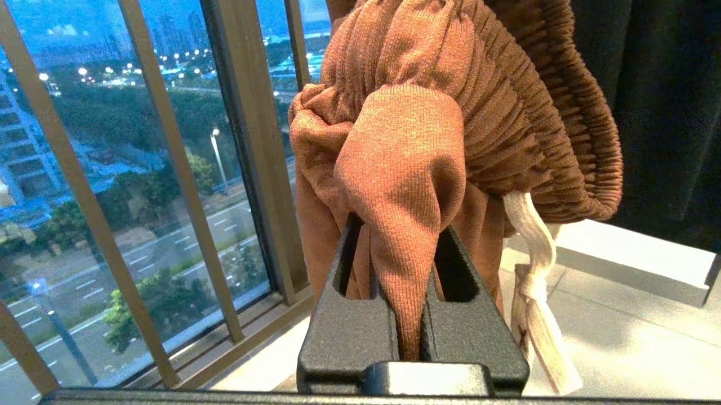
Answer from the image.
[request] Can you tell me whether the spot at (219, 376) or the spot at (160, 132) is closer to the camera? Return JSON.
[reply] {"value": "spot at (160, 132)"}
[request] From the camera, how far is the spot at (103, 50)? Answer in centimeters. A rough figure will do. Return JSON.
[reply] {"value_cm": 51}
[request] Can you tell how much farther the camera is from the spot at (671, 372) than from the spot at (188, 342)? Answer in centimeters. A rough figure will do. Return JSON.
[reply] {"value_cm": 24}
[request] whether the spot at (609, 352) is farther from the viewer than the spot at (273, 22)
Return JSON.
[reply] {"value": true}
